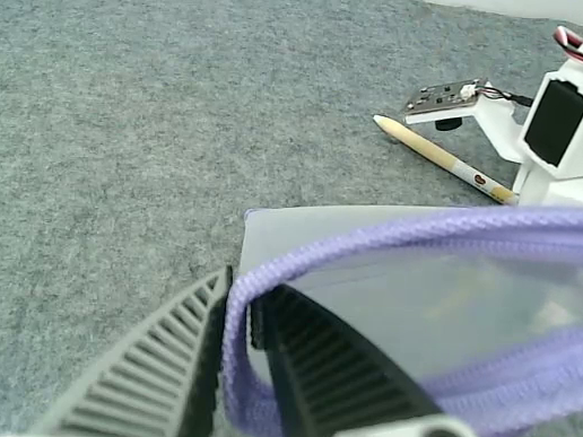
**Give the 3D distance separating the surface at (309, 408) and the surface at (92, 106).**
32.0 cm

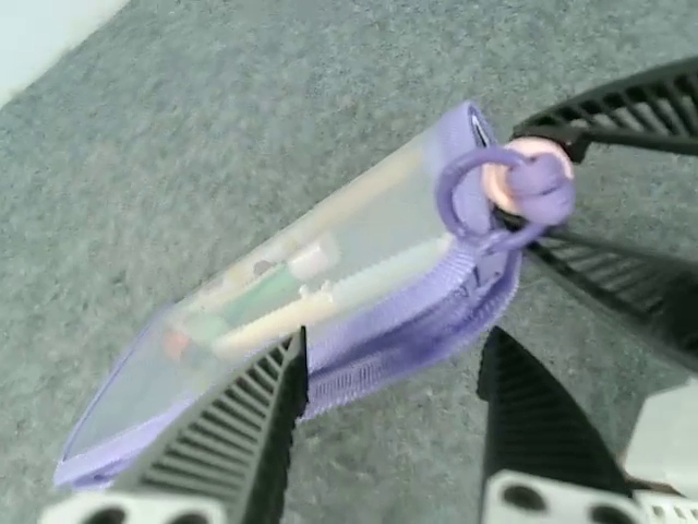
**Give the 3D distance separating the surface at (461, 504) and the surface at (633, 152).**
25.0 cm

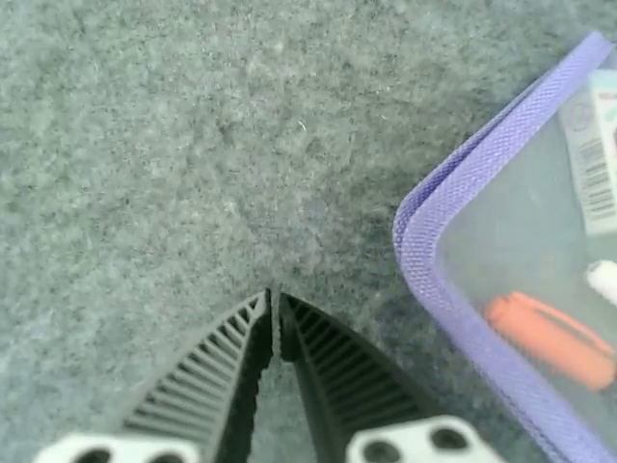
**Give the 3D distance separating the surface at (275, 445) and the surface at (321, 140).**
11.0 cm

